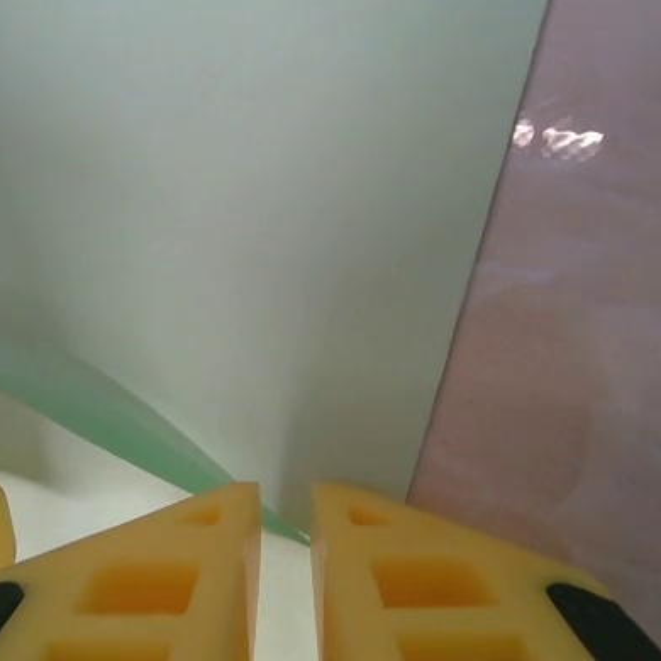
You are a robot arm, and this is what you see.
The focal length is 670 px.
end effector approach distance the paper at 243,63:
2.1 cm
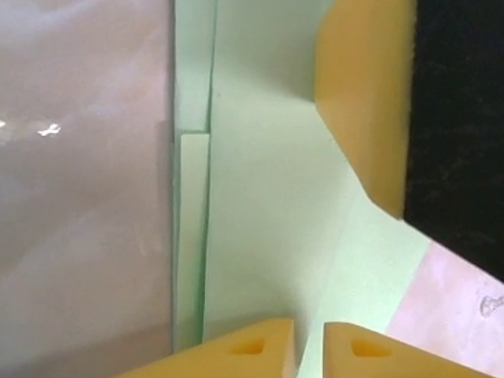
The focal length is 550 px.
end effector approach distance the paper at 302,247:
1.7 cm
